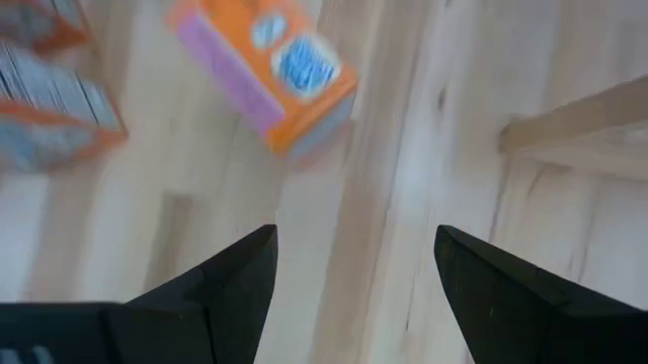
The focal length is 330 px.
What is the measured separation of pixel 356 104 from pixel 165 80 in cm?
14.5

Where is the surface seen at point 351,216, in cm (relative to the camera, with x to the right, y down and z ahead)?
(1.7, 2.4, 24.0)

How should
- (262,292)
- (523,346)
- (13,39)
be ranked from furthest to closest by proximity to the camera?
(13,39)
(262,292)
(523,346)

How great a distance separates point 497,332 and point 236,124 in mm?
214

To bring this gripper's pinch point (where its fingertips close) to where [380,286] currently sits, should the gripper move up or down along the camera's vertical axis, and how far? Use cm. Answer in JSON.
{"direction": "down", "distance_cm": 5.7}

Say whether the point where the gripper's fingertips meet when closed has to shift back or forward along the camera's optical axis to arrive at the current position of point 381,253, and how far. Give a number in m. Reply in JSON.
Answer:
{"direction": "forward", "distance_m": 0.129}

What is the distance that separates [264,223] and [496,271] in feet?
0.616

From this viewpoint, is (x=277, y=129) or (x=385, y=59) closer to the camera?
(x=277, y=129)

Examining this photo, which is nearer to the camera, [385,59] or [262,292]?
[262,292]

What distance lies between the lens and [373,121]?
0.788 ft

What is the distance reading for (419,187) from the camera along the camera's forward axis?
0.239 m

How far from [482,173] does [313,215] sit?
0.128 meters

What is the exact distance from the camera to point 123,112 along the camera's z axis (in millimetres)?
244

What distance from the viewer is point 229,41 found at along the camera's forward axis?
10.5 centimetres

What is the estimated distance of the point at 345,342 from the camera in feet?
0.778

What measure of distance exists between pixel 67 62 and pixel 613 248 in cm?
43.0

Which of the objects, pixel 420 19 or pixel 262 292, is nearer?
pixel 262 292

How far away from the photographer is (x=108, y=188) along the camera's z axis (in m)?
0.243

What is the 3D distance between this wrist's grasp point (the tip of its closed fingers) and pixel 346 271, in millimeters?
138

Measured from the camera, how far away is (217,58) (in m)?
0.107

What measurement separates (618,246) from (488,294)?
0.236 metres

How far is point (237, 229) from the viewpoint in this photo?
9.46 inches

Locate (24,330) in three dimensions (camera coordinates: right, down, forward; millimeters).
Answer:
(-31, 15, 33)

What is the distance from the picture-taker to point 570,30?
238 millimetres

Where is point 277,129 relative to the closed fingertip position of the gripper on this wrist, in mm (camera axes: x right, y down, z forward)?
(-27, -36, -4)

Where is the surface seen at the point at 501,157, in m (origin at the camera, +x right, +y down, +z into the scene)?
(0.127, -0.019, 0.238)

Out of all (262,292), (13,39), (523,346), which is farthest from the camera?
(13,39)
